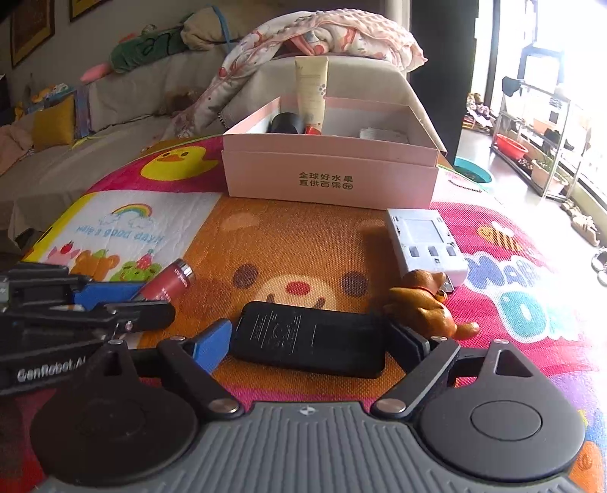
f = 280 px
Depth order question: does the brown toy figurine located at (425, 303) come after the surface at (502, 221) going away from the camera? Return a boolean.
false
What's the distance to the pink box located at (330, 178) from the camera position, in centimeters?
The pink box located at (330, 178) sits about 24.9 cm away.
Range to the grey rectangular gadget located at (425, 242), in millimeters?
197 mm from the camera.
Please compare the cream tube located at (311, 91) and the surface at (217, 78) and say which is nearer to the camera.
That's the cream tube located at (311, 91).
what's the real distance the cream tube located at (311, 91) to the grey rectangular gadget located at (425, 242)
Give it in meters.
They're about 0.274 m apart.
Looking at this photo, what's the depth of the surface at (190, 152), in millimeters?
About 395 mm.
